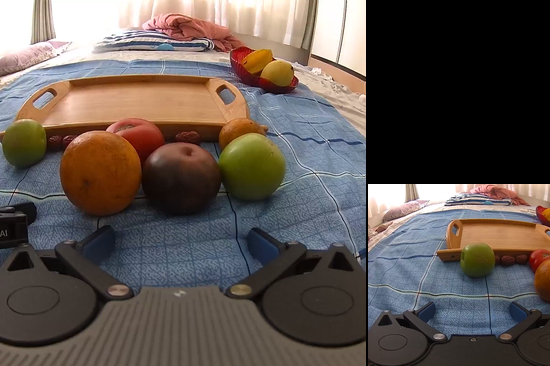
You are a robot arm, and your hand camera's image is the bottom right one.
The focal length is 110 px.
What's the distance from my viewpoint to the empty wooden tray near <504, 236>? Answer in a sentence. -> The depth at the empty wooden tray near <504, 236> is 31 cm.
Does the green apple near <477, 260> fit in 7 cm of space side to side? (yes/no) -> yes
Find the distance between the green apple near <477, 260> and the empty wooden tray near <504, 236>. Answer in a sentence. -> In the real scene, the green apple near <477, 260> and the empty wooden tray near <504, 236> are separated by 19 cm, point to point.
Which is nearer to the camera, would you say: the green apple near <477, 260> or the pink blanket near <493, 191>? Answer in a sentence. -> Of the green apple near <477, 260> and the pink blanket near <493, 191>, the shallower in depth is the green apple.
